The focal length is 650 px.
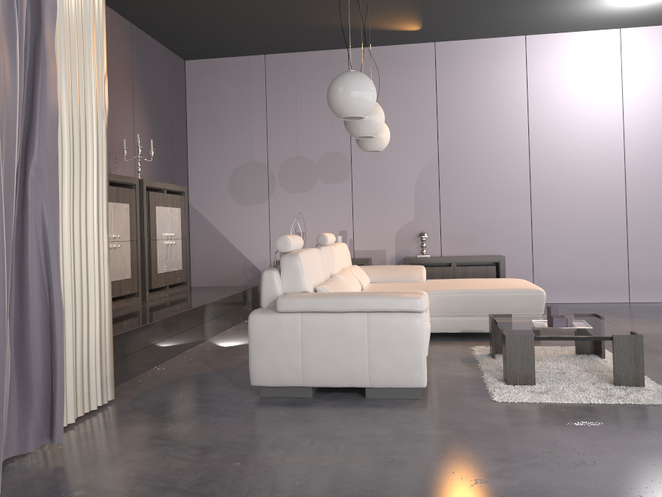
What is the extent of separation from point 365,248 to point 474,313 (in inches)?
105

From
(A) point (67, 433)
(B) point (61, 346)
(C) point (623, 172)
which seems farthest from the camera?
(C) point (623, 172)

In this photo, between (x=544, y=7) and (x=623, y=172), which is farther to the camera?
(x=623, y=172)

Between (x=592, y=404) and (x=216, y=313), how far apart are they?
3.36 m

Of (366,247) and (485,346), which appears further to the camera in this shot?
(366,247)

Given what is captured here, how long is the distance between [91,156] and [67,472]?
60.3 inches

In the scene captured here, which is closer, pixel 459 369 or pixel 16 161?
pixel 16 161

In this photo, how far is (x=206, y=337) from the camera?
17.8ft

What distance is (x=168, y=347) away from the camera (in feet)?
15.2

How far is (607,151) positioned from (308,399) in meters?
5.25

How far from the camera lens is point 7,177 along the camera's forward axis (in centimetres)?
237

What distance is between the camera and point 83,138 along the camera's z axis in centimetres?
320

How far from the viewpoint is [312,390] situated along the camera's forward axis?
11.5 feet

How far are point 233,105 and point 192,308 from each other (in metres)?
3.44

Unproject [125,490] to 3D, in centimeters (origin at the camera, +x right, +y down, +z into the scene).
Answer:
(-71, 83, 227)

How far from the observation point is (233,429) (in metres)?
2.95

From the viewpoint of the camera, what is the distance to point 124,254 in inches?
207

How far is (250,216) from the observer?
780 cm

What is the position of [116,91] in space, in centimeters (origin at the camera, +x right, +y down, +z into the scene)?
(-202, -148, 605)

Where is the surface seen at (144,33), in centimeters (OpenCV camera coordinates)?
(-194, -224, 670)

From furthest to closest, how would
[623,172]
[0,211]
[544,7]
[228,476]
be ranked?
[623,172]
[544,7]
[228,476]
[0,211]

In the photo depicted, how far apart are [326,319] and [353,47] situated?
4937 mm

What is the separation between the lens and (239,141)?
7.80m
